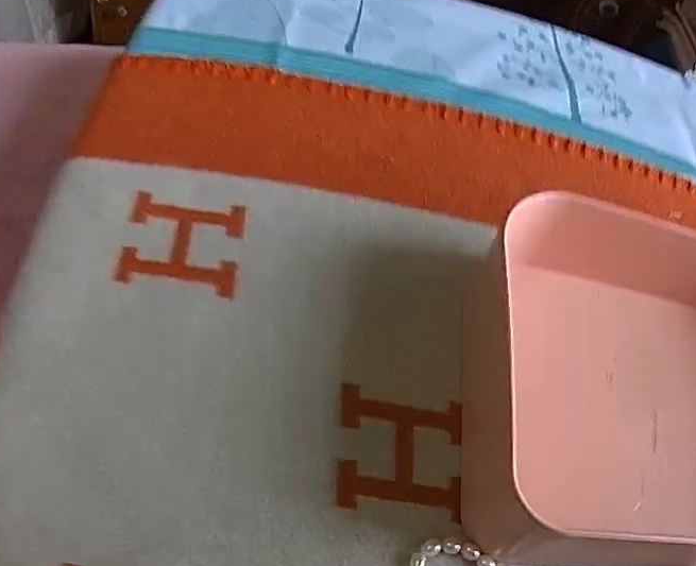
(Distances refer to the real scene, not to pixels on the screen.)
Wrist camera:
Operator: Could you work out the distance between the spot at [204, 533] and the spot at [294, 12]?
Robot: 287mm
Operator: Could you work out the distance between the spot at [122, 24] and the spot at [649, 321]?
Robot: 1147mm
Operator: Could you work out the distance between the spot at [514, 114] and the spot at [166, 535]?
Robot: 267mm
